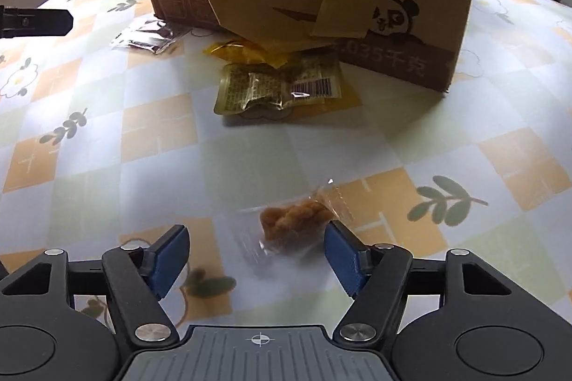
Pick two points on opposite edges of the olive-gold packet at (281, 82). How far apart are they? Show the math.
Physical size: about 8.9 cm
Edge pixels: (218, 92), (340, 74)
Apparent size = sqrt((340 - 218)^2 + (92 - 74)^2) = 123 px
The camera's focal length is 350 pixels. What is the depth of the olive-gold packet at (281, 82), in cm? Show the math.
Distance from the camera = focal length * physical size / apparent size = 350 * 8.9 / 123 = 25.3 cm
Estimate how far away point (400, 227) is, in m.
0.171
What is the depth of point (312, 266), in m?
0.165
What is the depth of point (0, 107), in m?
0.311
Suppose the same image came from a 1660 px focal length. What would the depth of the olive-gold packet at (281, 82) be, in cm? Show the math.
Distance from the camera = focal length * physical size / apparent size = 1660 * 8.9 / 123 = 120.1 cm
